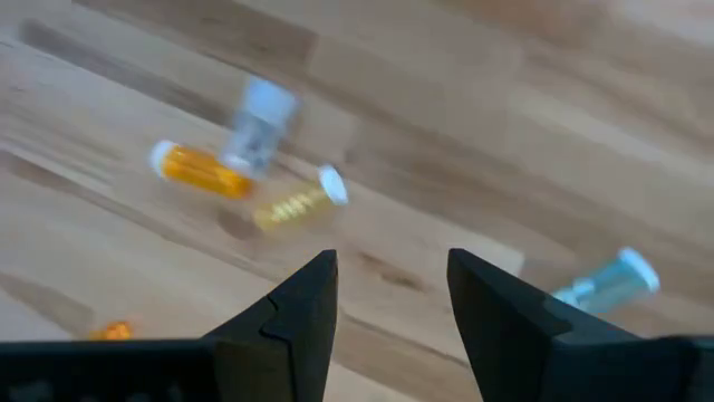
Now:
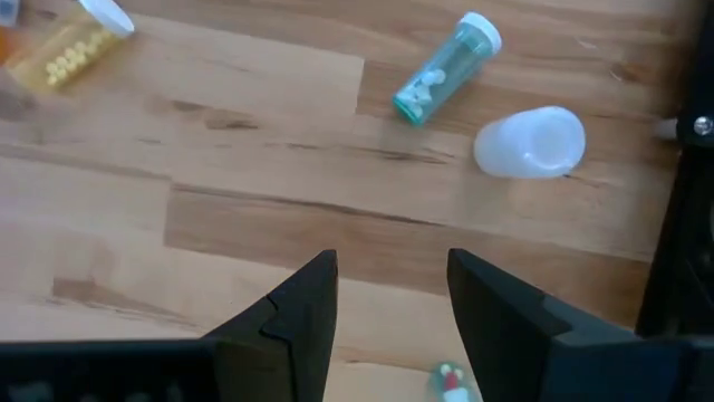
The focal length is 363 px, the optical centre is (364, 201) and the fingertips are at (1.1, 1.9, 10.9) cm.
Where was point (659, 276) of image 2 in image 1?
out of view
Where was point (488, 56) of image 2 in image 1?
[639, 287]
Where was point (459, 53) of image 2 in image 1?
[612, 277]
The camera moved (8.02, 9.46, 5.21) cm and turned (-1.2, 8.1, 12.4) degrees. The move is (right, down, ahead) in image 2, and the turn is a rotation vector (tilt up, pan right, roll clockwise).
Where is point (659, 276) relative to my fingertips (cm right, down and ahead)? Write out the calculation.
Same point in image 1: out of view, so can't triangulate
Depth by eye ~ 22.8 cm
Right of the camera ~ 18.8 cm
Down from the camera ~ 4.8 cm
Offset = (right, down, depth) - fingertips = (18.8, 4.8, 22.8) - (1.1, 1.9, 10.9) = (17.7, 2.9, 11.9) cm
Would the fingertips close on that exact spot? no
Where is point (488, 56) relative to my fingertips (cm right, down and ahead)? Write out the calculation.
Same point in image 1: (639, 287)
Lens distortion: small
With the camera's turn undone = (639, 287) rotated by (1.2, -8.1, -12.4) degrees = (575, 222)
Parallax in y = 222 - 56 = 166 px
Pixels from centre = 222 - 201 = 21 px
Depth = (focal length * move down - pixels from centre * move ahead) / parallax = (363 * 9.46 - 21 * 5.21) / 166 = (3433.98 - 109.41) / 166 = 3324.57 / 166 = 20.0 cm
Right of the camera = (x - centre x) * depth / focal length = (488 - 364) * 20.0 / 363 = 6.8 cm
Down from the camera = (y - centre y) * depth / focal length = (56 - 201) * 20.0 / 363 = -8.0 cm
Offset = (right, down, depth) - fingertips = (6.8, -8.0, 20.0) - (1.1, 1.9, 10.9) = (5.7, -9.9, 9.1) cm
Would the fingertips close on that exact spot? no
